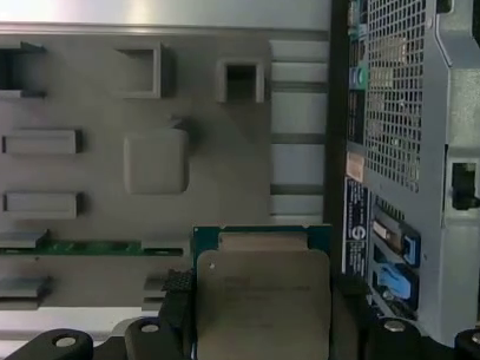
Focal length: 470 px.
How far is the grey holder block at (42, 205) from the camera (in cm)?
34.9
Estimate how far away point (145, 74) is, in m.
0.346
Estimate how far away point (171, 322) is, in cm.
11.3
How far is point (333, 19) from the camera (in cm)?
33.8
